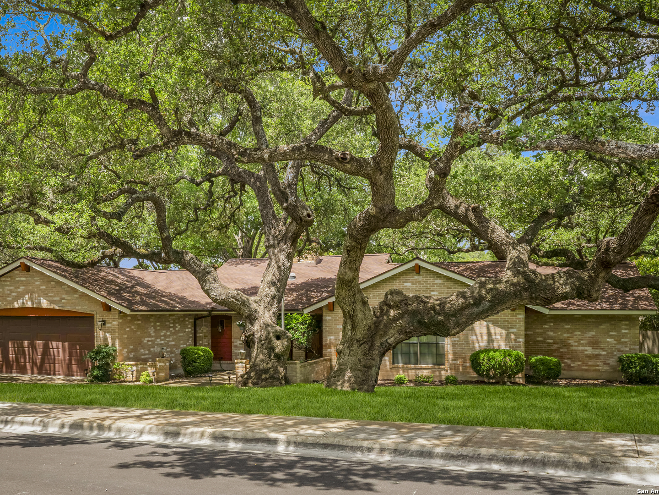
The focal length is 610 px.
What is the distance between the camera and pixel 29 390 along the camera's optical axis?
16752 millimetres

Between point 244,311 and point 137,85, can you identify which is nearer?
point 137,85

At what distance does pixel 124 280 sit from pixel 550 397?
17.4 metres

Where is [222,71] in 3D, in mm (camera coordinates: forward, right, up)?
(15676, -2806, 4591)

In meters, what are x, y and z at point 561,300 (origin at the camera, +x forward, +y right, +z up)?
(15.01, 5.60, -1.29)

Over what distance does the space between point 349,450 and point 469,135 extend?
20.8ft

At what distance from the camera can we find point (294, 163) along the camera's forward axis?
1920cm

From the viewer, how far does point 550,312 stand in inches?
837

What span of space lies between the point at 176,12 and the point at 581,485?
1186 centimetres

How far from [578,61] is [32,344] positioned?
21.5 metres

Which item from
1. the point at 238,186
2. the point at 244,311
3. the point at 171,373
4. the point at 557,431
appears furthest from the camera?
the point at 238,186

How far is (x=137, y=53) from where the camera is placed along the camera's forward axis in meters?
14.9

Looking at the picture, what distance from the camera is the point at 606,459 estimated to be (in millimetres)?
8819

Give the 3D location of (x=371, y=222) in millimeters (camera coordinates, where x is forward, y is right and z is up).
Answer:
(15133, 1030, 608)

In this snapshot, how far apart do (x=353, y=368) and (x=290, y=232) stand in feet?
17.5

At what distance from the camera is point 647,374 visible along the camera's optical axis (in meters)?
20.6

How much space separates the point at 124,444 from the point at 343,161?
723cm

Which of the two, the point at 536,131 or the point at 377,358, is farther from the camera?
the point at 377,358

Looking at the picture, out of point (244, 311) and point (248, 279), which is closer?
point (244, 311)

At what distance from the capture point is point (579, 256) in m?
22.5

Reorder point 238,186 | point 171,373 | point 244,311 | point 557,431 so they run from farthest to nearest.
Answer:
point 238,186 > point 171,373 > point 244,311 > point 557,431

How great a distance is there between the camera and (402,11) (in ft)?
52.1

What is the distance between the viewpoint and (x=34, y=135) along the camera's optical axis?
1804cm
